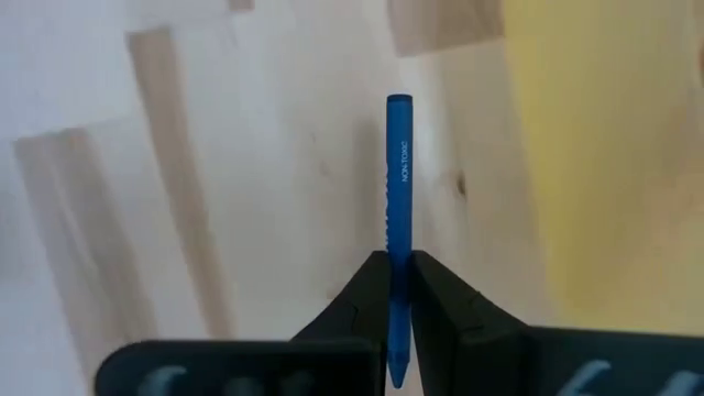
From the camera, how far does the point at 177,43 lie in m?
0.110

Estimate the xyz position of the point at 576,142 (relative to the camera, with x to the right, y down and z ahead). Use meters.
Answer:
(0.077, -0.020, 0.124)

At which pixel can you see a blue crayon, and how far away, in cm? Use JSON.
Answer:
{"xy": [397, 209], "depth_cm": 9.5}

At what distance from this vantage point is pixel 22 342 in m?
0.113

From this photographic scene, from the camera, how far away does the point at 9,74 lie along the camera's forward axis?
0.347 feet

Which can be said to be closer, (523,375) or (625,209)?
(523,375)

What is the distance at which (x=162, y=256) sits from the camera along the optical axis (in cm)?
11.5

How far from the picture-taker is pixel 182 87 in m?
0.111

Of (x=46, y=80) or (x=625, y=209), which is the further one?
(x=625, y=209)

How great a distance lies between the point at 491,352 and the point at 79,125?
12.8cm

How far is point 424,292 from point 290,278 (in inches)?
2.24

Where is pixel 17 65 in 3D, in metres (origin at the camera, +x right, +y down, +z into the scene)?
(-0.102, -0.040, 0.106)

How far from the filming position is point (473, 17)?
0.117 m

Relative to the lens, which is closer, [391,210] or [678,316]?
[391,210]

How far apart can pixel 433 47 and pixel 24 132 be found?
13.1cm

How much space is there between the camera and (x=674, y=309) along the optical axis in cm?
13.3

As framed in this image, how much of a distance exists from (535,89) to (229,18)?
0.103 meters

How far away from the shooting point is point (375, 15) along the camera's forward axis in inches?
4.51
